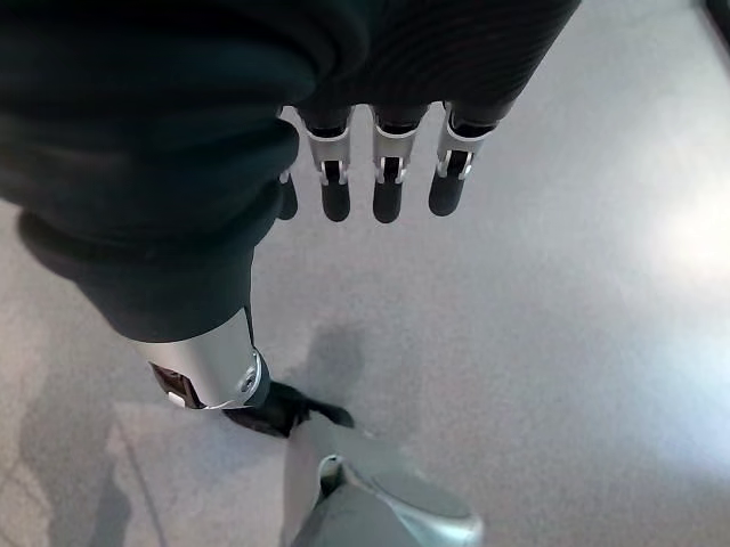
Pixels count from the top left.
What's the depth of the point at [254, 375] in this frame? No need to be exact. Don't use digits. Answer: seven inches
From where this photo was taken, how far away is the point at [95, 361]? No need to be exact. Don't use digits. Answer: twenty inches
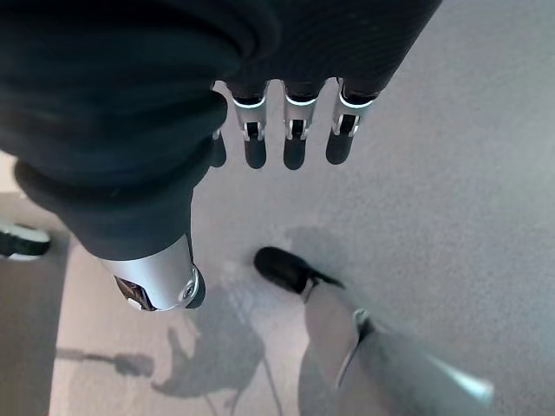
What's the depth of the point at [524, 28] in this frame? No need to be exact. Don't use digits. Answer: twenty-three inches
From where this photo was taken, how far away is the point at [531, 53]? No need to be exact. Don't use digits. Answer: twenty-three inches
